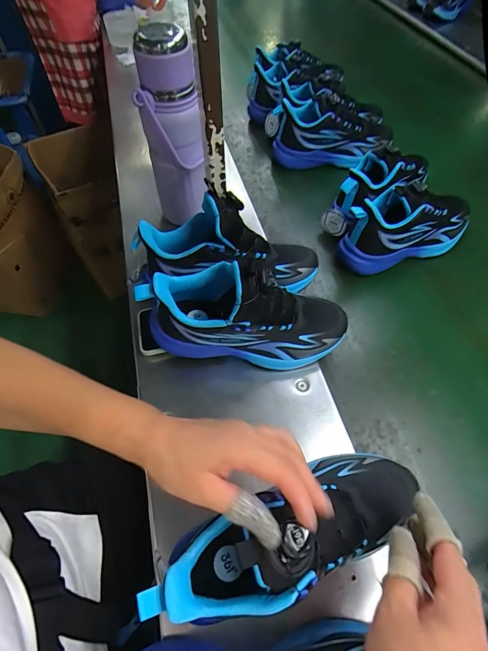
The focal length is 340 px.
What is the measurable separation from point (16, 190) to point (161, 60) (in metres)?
0.913

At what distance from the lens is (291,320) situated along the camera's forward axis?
40.4 centimetres

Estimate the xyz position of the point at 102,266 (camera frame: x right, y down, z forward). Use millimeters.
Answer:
(-513, -214, 1242)

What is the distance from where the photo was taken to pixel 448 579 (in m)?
0.220

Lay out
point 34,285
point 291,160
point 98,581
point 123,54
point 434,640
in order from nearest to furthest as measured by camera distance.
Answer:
point 434,640 → point 98,581 → point 291,160 → point 123,54 → point 34,285

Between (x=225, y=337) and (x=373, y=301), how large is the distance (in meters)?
0.284

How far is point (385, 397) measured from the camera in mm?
456

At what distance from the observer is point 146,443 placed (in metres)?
0.253

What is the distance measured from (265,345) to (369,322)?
205 millimetres

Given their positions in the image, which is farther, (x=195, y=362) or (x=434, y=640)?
(x=195, y=362)

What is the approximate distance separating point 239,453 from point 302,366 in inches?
8.96

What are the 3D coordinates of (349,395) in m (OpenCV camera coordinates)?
(0.141, 0.094, 0.455)

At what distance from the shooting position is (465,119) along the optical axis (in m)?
0.833

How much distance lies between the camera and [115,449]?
0.852 ft

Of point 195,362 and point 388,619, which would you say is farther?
point 195,362

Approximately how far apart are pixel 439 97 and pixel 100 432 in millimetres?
1067

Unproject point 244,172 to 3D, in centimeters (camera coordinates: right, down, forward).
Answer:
(0.1, -32.2, 72.0)

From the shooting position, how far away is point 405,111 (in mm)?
827

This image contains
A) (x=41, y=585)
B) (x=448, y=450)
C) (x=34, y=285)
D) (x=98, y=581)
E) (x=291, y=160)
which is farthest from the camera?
(x=34, y=285)

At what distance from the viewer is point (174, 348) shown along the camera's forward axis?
430 millimetres

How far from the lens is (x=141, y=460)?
10.07 inches

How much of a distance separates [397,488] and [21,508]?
385mm

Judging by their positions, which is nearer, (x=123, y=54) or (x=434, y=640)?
(x=434, y=640)
